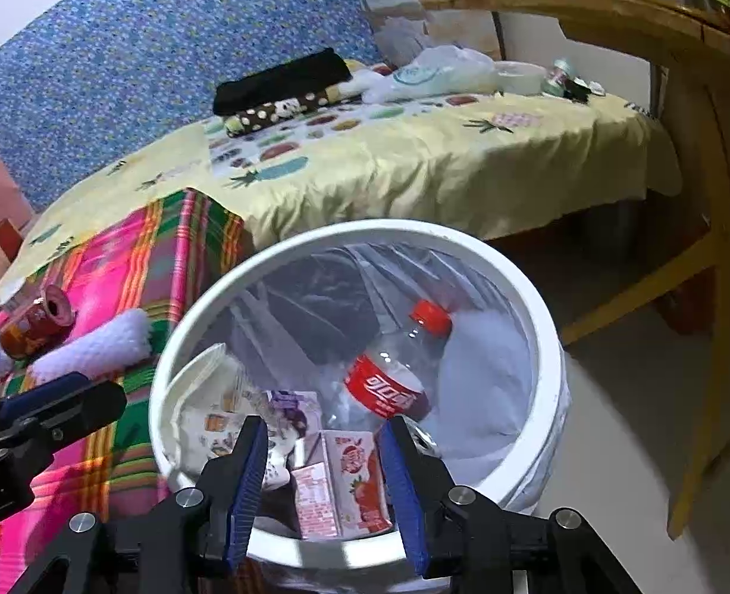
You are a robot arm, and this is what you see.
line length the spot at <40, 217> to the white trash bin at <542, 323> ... 165 centimetres
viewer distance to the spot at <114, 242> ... 39 centimetres
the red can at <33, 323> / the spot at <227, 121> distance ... 91 centimetres
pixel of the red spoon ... Not in view
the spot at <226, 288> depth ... 26 centimetres
